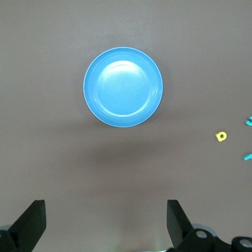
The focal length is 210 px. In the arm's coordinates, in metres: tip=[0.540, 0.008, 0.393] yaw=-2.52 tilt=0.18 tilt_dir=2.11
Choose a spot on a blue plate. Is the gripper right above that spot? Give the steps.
Blue plate: at (123, 87)
Going straight down, the gripper lands at: (118, 109)
Gap right in the image ~ 0.016 m
Gap up in the image ~ 0.059 m
Image right, in the arm's axes = (cos(yaw), sin(yaw)) = (cos(-2.52), sin(-2.52)) = (-0.813, -0.582)
Image up, in the arm's axes = (-sin(yaw), cos(yaw)) = (0.582, -0.813)
Move = gap right * image right + gap up * image up = 0.016 * (-0.813, -0.582) + 0.059 * (0.582, -0.813) = (0.021, -0.057) m
New position = tip + move = (0.540, 0.008) + (0.021, -0.057) = (0.561, -0.049) m
Length of the move = sqrt(0.021**2 + (-0.057)**2) = 0.061 m
Lined up (within 0.02 m)? 0.061 >= 0.02, so no
